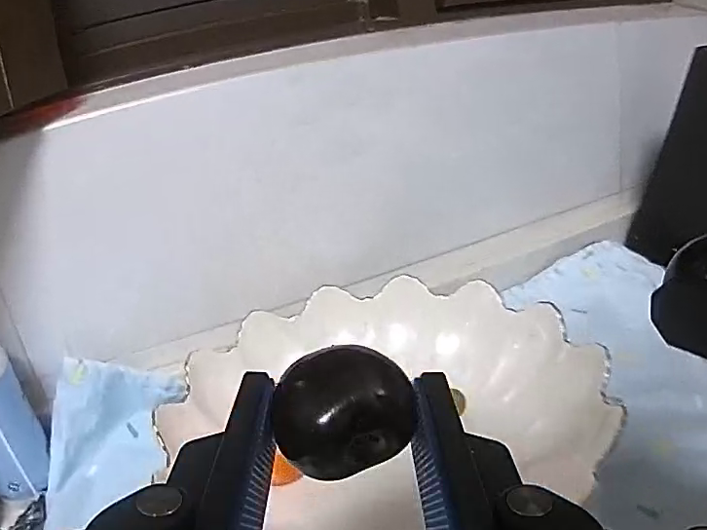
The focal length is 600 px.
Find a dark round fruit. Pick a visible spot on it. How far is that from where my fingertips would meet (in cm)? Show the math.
Where the fingertips would meet: pixel (340, 392), depth ≈ 13.1 cm
Dark round fruit: pixel (341, 411), depth ≈ 10.6 cm
Forward = object depth - fingertip depth = 10.6 - 13.1 = -2.5 cm
Right of the fingertips ≈ 0.0 cm
Down from the fingertips ≈ -0.3 cm
Total distance = sqrt(forward^2 + right^2 + down^2) = sqrt((-2.5)^2 + 0.0^2 + (-0.3)^2) = 2.5 cm
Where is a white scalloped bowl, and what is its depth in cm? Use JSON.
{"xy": [531, 390], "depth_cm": 38.7}
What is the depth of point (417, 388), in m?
0.12
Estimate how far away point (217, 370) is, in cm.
41.4
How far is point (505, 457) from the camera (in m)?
0.09
